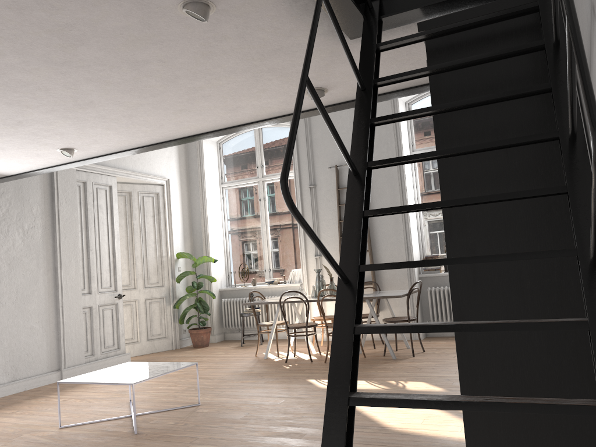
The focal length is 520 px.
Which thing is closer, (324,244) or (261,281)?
(324,244)

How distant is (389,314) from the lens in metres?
7.88

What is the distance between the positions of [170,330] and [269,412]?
15.5 ft

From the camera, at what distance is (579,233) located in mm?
1652

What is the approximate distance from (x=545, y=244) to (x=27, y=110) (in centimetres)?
345

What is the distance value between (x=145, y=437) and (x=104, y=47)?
2.82 m

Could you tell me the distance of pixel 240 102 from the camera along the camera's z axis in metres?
3.86

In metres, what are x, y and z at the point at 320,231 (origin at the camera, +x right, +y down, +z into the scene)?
(0.37, 0.06, 8.41)

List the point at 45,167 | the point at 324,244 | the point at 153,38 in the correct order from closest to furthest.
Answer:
the point at 153,38, the point at 45,167, the point at 324,244

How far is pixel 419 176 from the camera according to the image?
827 centimetres

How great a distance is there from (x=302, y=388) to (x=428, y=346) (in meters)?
2.58

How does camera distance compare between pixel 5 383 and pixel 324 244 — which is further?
pixel 324 244

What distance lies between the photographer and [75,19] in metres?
2.47

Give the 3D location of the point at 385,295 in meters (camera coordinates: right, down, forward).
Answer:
(1.07, 0.83, 6.35)

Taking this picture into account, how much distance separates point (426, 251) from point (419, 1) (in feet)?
19.4

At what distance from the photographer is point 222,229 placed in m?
9.76

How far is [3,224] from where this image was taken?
6.15 meters

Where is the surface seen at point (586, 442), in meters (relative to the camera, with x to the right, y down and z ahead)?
(1.25, 0.93, 2.23)

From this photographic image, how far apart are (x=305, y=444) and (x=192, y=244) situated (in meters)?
6.40

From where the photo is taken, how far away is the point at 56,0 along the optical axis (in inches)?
90.4

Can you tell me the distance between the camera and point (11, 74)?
305 cm

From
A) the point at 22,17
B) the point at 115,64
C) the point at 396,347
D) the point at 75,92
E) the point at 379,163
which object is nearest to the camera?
the point at 379,163
